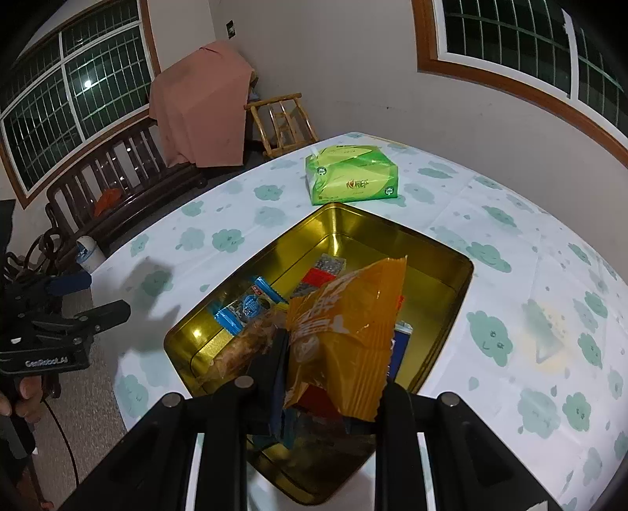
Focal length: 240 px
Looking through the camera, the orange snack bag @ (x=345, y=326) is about 7.7 cm away.
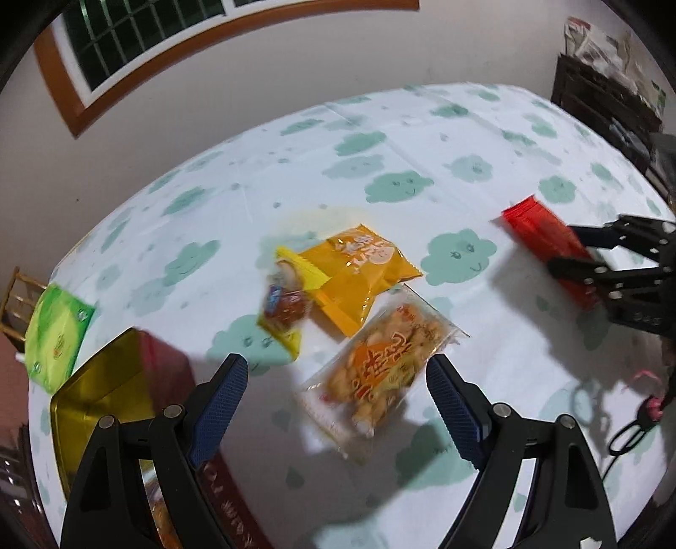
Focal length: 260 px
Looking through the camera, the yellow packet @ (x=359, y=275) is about 15.6 cm away.
